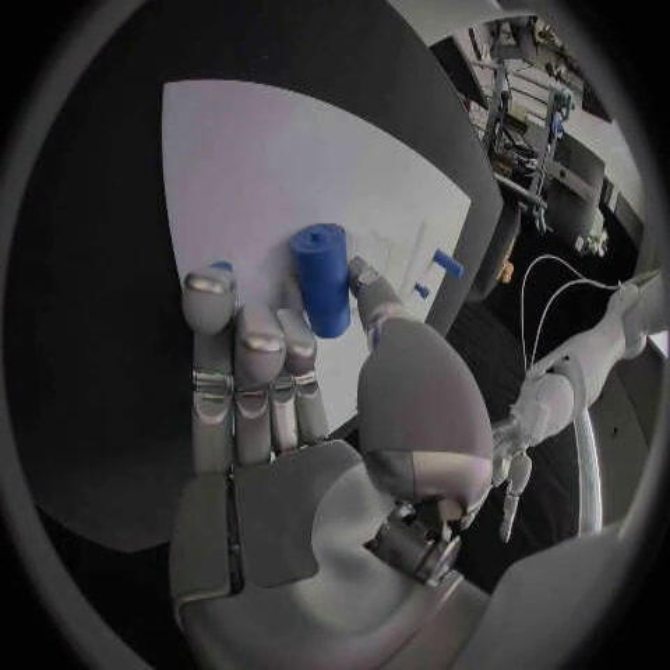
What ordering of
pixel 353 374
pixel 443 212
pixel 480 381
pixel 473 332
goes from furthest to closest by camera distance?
pixel 473 332, pixel 480 381, pixel 353 374, pixel 443 212

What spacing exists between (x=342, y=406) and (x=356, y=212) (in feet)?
0.829

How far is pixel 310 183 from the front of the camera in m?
0.100

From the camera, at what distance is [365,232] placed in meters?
0.143

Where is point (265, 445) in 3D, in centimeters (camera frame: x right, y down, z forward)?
(-3.4, 4.8, 8.9)

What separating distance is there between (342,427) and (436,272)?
0.306m

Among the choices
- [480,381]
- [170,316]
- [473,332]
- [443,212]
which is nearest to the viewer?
[170,316]

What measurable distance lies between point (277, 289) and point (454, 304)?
59.0cm

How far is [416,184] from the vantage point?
0.147m

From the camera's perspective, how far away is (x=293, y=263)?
0.123 metres

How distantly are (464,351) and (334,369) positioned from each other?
1.680 m

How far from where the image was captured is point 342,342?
0.670 feet

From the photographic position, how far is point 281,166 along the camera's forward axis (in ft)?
0.280

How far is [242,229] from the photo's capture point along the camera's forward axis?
92 millimetres

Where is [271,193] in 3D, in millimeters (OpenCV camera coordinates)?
(-32, -63, 91)

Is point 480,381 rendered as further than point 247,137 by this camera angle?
Yes

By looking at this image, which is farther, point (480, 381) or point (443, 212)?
point (480, 381)

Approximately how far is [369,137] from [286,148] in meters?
0.061

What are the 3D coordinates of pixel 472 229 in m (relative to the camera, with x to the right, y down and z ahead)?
(0.303, -0.177, 0.304)

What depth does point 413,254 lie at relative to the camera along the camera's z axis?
0.199 metres

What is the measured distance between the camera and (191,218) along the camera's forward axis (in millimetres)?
72
